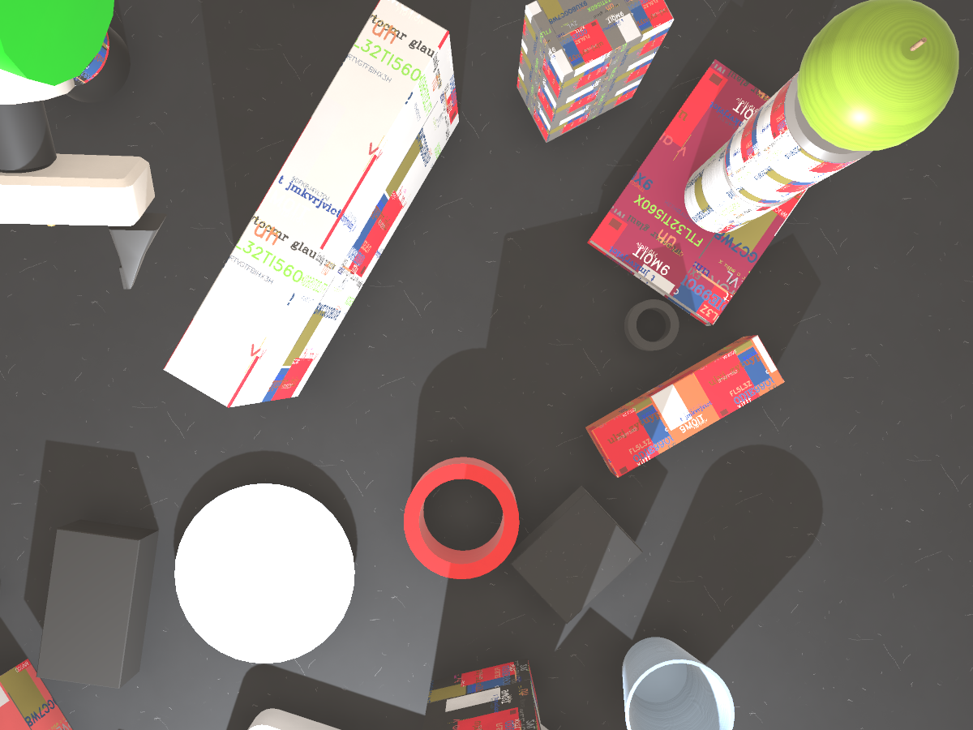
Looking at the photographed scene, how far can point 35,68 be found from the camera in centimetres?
41.5

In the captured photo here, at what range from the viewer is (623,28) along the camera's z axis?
548mm

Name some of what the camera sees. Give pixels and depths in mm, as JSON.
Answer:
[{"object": "box", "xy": [325, 215], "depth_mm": 518}, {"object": "plate", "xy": [264, 573], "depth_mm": 706}]

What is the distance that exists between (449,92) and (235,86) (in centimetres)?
23.4

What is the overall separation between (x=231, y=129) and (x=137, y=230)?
0.839ft

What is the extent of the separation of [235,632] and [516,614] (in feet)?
0.87

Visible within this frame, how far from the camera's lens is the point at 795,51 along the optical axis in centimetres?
71.1

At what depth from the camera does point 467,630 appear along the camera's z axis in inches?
27.94

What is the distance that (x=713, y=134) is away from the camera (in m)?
0.69

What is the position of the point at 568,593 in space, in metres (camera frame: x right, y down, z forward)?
(0.074, 0.206, 0.672)

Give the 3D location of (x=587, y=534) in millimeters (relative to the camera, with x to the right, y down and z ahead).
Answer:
(91, 154, 672)

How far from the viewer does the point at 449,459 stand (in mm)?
705

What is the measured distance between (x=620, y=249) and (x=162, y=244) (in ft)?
1.43

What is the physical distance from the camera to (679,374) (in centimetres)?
70.4

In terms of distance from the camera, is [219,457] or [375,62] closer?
[375,62]

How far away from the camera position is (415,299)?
710 millimetres

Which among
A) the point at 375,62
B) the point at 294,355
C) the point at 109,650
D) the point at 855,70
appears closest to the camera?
the point at 855,70

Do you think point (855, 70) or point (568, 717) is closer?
point (855, 70)
